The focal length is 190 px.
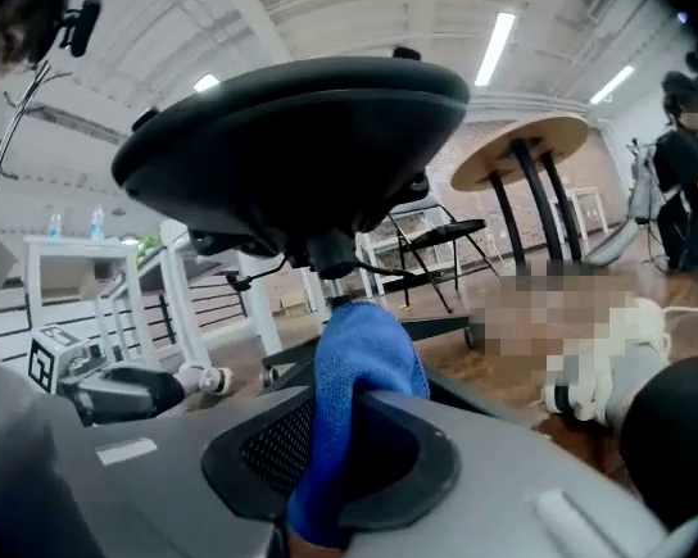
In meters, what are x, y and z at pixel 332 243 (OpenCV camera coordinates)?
(-0.024, -0.056, 0.297)

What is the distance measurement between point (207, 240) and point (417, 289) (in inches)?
75.83

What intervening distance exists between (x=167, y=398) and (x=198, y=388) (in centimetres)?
12.6

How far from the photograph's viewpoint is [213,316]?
95.71 inches

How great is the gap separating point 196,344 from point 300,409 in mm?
1125

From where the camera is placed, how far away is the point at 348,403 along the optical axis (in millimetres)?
88

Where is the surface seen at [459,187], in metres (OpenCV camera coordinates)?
(0.819, -0.674, 1.275)

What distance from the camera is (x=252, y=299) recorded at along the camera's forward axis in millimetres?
748

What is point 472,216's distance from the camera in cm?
272.7

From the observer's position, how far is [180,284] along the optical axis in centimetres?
82.8

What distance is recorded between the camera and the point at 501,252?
2638mm

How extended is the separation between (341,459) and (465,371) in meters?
0.415

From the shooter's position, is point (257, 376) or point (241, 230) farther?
point (257, 376)

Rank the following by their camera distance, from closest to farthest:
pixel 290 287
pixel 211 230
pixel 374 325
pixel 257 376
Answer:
pixel 374 325 → pixel 211 230 → pixel 257 376 → pixel 290 287

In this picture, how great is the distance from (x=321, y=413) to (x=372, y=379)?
1.31 inches

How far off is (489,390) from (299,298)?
2.255 m

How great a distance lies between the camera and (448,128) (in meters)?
0.230

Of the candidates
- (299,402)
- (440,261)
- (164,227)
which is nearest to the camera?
(299,402)

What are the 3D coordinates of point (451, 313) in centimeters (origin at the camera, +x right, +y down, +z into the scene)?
(47.8, 15.6, 84.7)

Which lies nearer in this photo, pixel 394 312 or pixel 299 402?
pixel 299 402

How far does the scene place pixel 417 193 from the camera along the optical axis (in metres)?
0.429

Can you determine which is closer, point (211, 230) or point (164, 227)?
point (211, 230)

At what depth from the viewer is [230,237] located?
37.2 cm
